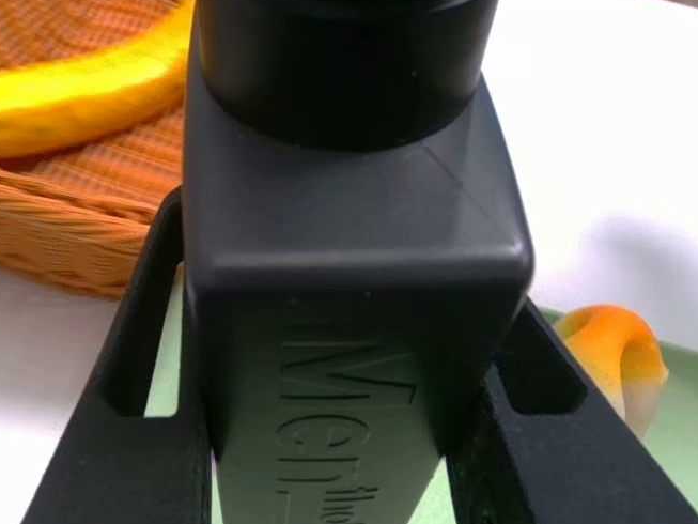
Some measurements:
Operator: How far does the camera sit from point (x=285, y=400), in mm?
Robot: 80 millimeters
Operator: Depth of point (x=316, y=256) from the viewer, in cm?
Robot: 6.5 centimeters
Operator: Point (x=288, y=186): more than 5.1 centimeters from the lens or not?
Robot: yes
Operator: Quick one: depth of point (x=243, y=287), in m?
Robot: 0.064 meters
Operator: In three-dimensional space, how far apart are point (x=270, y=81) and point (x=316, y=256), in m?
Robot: 0.017 meters
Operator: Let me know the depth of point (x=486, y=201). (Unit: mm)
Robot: 70 millimeters
